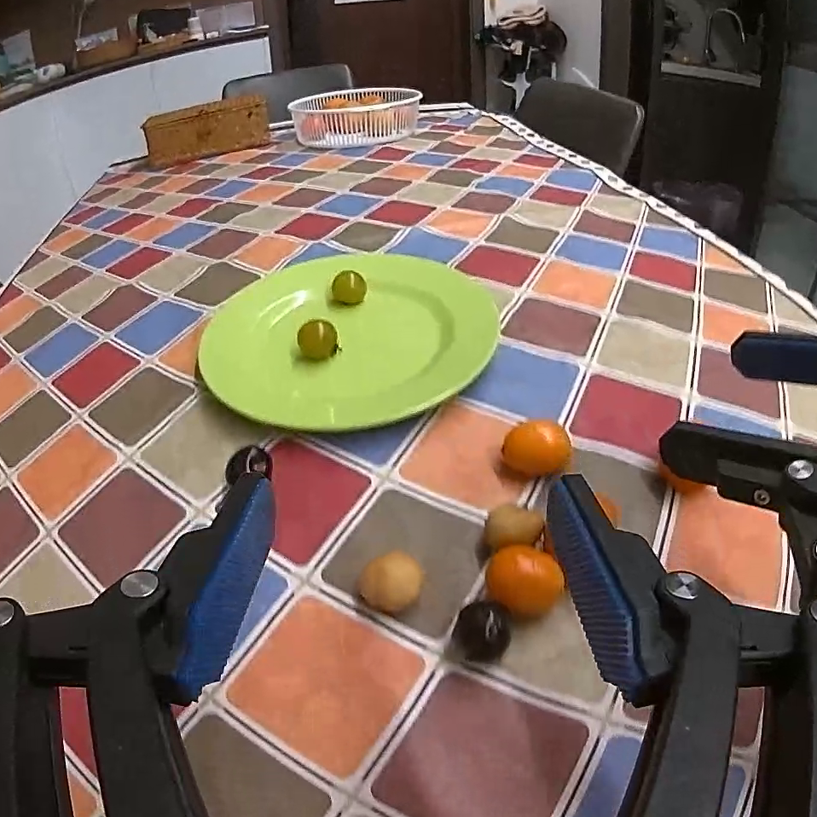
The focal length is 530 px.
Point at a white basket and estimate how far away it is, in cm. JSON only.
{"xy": [324, 124], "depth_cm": 85.2}
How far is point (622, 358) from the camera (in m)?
0.36
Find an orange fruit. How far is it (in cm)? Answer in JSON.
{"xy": [524, 579], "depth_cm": 20.3}
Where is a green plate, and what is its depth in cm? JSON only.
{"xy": [424, 328], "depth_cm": 39.7}
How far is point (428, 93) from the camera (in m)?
2.40
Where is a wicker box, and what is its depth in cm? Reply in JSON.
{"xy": [225, 124], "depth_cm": 91.8}
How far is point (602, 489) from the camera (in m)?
0.27
